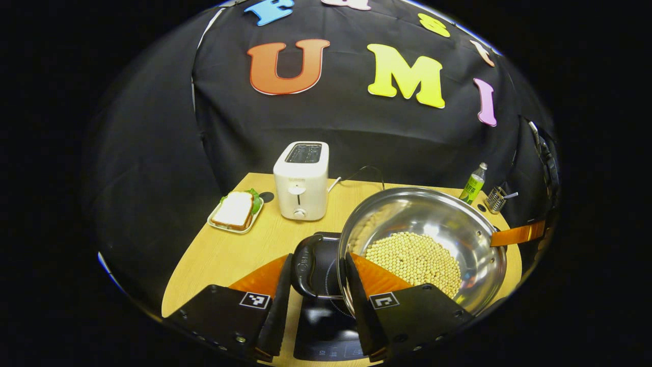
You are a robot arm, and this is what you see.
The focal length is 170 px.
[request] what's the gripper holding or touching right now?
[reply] a black pan handle, it seems
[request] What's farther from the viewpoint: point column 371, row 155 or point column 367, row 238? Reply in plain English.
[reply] Depth comparison of point column 371, row 155 and point column 367, row 238: the farther is point column 371, row 155.
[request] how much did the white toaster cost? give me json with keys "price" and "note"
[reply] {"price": null, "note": "can't tell the toaster's price from the photo"}
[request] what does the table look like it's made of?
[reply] it looks like light-coloured wood or a wood-look laminate.
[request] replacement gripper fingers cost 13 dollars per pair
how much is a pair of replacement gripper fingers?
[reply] a pair costs 13 dollars.
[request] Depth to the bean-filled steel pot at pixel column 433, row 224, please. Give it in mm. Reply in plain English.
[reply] Looking through the camera, the bean-filled steel pot at pixel column 433, row 224 is about 227 mm away.
